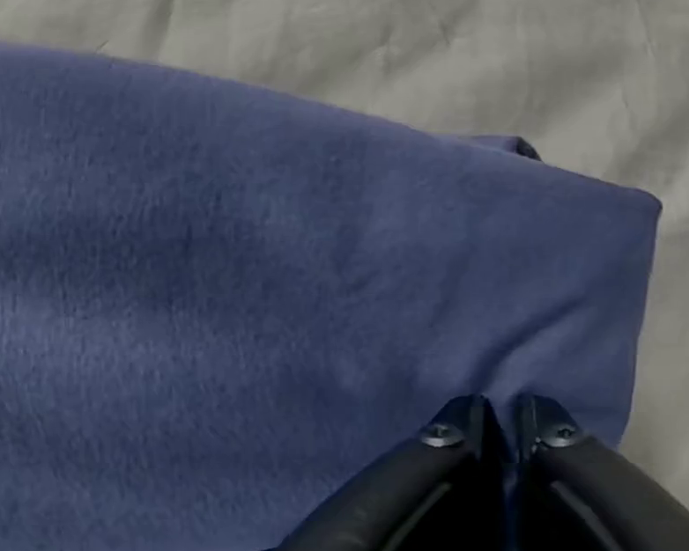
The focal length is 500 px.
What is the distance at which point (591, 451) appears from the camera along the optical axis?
7.9 centimetres

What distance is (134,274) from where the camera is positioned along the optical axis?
0.364 ft

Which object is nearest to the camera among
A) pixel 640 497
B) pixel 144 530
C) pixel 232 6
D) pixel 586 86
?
pixel 640 497

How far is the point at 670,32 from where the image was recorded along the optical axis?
189mm

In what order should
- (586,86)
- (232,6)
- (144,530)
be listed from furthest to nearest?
(586,86), (232,6), (144,530)

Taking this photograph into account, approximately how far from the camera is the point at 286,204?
11.7 cm

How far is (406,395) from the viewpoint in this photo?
0.123 m

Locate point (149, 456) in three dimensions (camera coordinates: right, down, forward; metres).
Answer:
(-0.046, 0.042, 0.109)

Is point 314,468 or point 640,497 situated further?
point 314,468

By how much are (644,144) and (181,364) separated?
178 mm

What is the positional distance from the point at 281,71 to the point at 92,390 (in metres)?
0.098

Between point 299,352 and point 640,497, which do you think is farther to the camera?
point 299,352

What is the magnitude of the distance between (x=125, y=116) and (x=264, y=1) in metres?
0.065

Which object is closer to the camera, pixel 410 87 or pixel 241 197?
pixel 241 197

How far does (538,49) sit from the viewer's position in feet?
0.538

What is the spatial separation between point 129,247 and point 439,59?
0.363 feet

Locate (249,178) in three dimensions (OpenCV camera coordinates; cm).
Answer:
(-2.2, -2.1, 11.4)

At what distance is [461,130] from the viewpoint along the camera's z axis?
148 mm

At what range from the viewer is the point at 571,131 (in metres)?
0.159

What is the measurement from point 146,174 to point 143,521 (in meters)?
0.079

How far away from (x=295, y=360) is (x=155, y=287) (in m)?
0.036

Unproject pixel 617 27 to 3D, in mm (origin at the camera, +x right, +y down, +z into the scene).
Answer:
(117, -110, 179)

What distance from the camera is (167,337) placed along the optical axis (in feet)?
0.371
